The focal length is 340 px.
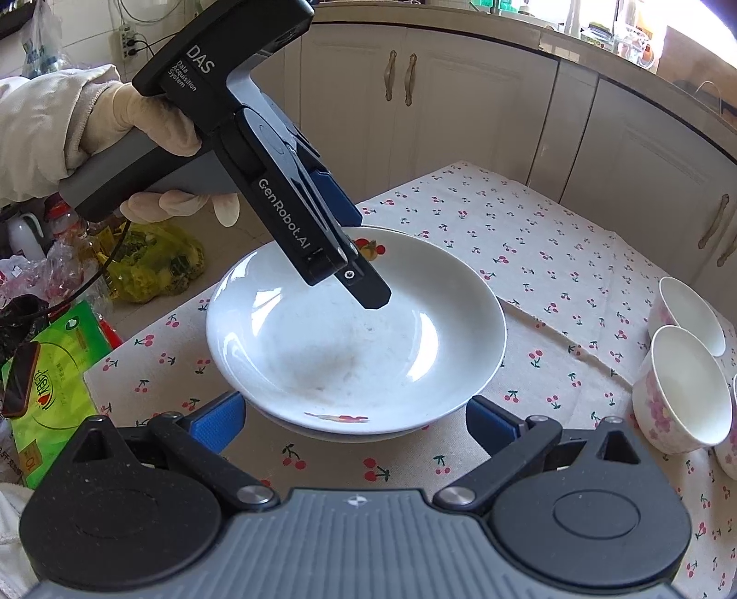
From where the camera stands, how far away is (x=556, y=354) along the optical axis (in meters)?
0.244

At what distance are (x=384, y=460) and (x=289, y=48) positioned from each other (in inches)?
45.42

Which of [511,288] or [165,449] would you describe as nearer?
[165,449]

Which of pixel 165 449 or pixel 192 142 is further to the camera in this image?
pixel 192 142

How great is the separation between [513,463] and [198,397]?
0.200 meters

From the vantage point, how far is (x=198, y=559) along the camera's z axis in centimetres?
3.9

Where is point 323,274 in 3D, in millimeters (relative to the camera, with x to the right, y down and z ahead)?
(-14, -18, 145)

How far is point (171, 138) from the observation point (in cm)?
13.4

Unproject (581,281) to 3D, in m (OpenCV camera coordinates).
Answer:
(0.245, -0.037, 0.315)

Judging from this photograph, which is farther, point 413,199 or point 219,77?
point 413,199

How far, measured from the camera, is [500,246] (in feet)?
1.137

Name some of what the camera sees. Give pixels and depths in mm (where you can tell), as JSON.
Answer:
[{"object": "white deep plate", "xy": [354, 341], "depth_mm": 198}, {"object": "green package", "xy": [51, 382]}]

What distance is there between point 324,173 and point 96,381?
0.236 meters

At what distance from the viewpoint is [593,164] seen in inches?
20.97

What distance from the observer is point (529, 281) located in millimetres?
308

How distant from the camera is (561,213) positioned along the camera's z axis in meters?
0.421

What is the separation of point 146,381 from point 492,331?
22.9 centimetres

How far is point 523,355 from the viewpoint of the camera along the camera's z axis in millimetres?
244
